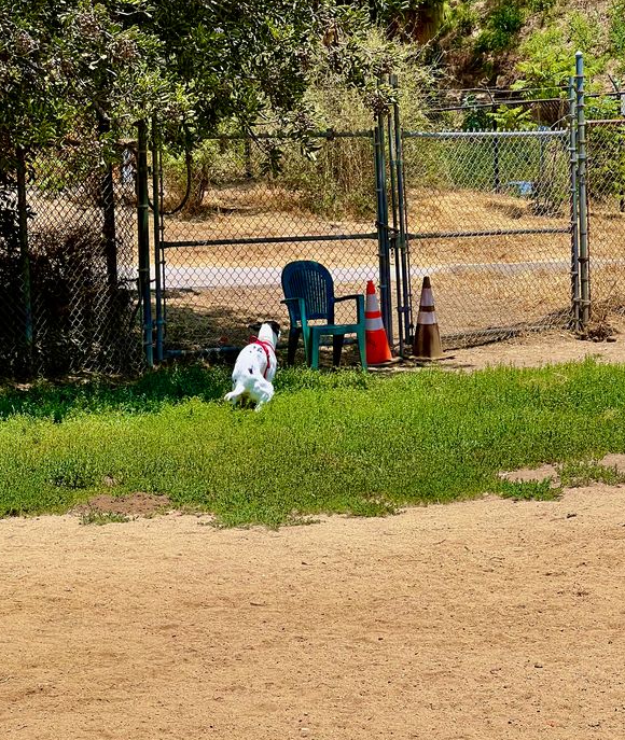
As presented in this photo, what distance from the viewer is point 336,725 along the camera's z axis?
17.7 ft

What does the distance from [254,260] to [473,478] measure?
12.7 m

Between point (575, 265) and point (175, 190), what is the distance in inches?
475

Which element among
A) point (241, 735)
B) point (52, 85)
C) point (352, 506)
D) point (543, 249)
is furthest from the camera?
point (543, 249)

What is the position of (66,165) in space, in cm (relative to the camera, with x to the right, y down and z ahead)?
(-202, -168, 1187)

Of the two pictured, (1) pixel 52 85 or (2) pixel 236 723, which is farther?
(1) pixel 52 85

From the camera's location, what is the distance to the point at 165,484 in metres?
8.82

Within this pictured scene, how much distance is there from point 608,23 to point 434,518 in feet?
111

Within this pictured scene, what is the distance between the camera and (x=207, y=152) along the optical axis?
19383mm

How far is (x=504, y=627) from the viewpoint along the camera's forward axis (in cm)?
643

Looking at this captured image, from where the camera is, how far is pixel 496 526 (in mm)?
8005

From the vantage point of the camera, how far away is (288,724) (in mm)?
5422

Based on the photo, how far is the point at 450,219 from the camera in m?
23.8

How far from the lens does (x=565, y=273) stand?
1829 centimetres

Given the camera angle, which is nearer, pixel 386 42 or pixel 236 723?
pixel 236 723

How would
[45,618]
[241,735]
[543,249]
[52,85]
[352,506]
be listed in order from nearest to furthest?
[241,735]
[45,618]
[352,506]
[52,85]
[543,249]

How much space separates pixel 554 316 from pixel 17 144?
6.75 metres

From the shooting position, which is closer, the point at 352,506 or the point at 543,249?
the point at 352,506

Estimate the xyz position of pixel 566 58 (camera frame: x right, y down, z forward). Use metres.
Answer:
(5.23, -6.43, 30.12)

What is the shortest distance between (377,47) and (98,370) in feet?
13.0

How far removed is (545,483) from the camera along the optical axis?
8728mm

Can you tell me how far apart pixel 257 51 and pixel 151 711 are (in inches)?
299

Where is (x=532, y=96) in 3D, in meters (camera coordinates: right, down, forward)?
(4.59, -5.70, 30.39)
